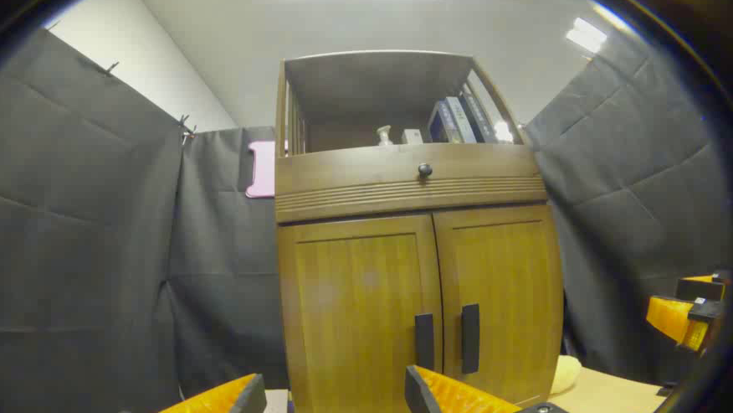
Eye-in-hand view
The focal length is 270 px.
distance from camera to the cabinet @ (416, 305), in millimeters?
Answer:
approximately 307 mm
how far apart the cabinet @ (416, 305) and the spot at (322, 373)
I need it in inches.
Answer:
approximately 6.1 in
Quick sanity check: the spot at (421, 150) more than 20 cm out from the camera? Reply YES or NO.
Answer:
YES
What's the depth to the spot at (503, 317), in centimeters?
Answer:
approximately 30.2 cm
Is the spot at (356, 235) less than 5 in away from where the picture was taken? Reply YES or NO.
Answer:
NO
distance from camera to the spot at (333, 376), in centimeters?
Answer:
approximately 27.0 cm
